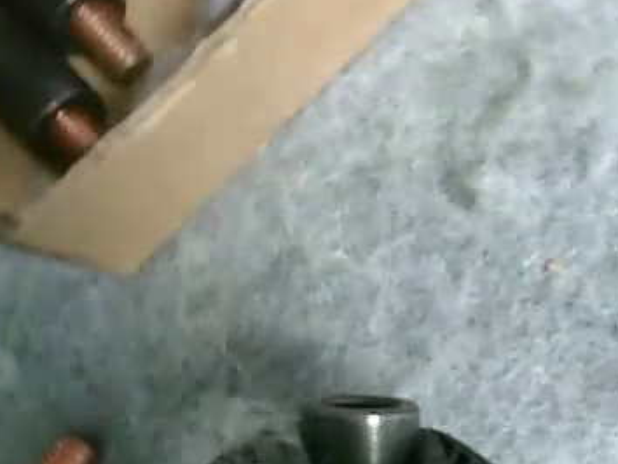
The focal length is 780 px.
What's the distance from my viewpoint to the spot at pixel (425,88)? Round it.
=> 17 cm.
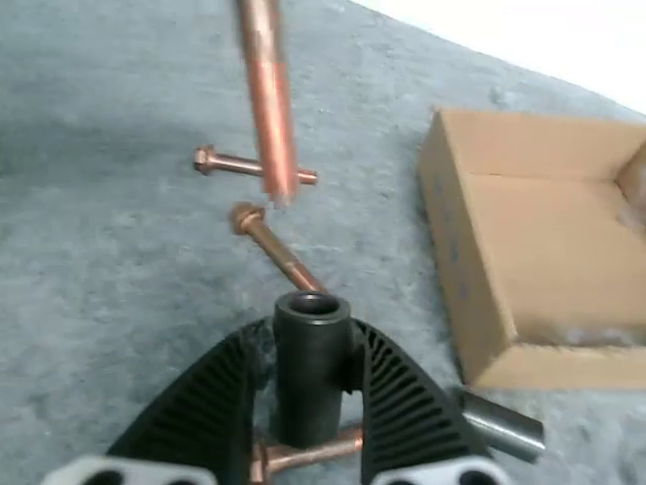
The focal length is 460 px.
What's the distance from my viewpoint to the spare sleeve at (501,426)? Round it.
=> 19 cm.
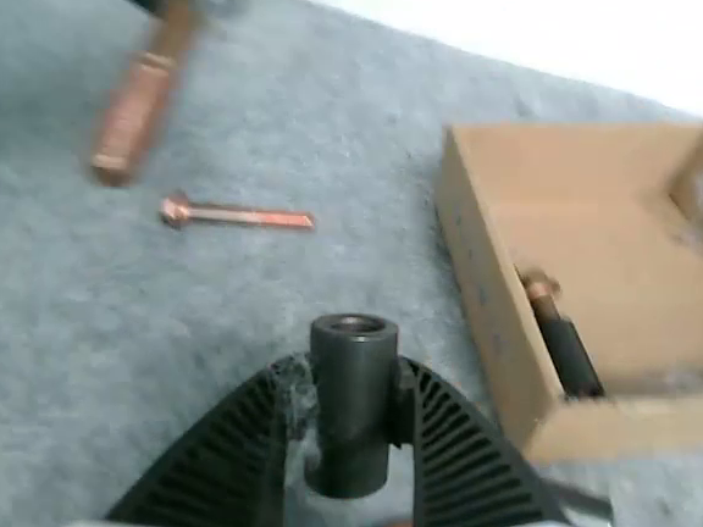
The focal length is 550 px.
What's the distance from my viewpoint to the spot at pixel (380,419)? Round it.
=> 11 cm.
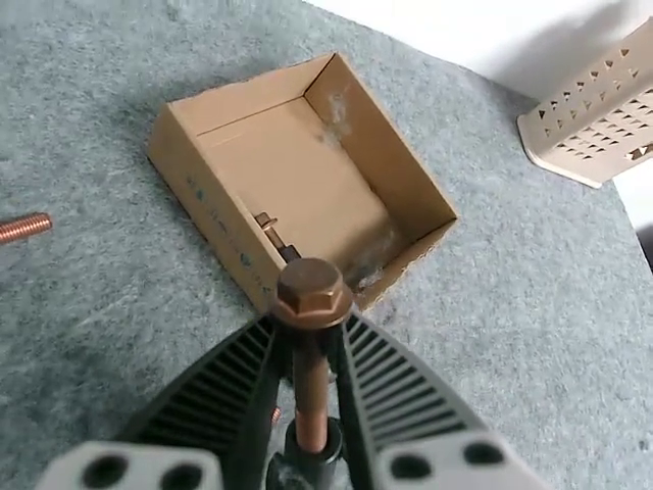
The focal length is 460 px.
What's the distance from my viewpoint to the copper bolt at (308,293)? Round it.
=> 11 cm.
